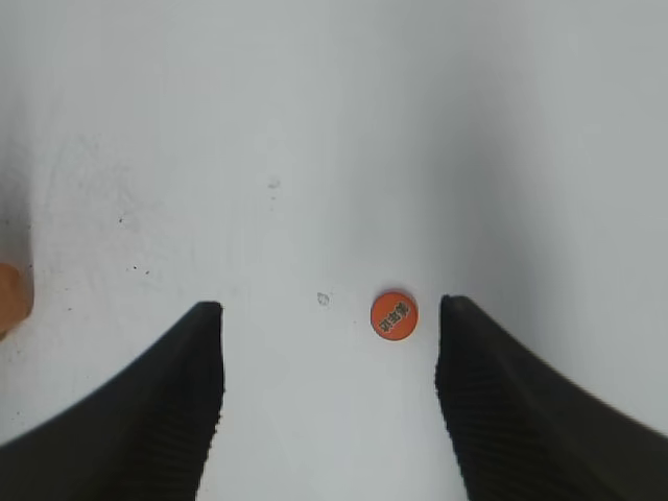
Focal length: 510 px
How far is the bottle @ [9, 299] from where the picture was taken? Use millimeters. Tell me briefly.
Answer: The range from the camera to the bottle @ [9, 299] is 347 millimeters.
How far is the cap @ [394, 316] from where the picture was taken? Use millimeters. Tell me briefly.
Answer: The range from the camera to the cap @ [394, 316] is 311 millimeters.
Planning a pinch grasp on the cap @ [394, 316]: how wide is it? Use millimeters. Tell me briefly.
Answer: Width-wise, the cap @ [394, 316] comes in at 29 millimeters.
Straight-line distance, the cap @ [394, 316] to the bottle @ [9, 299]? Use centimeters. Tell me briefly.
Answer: A string stretched from the cap @ [394, 316] to the bottle @ [9, 299] would measure 25.7 centimeters.
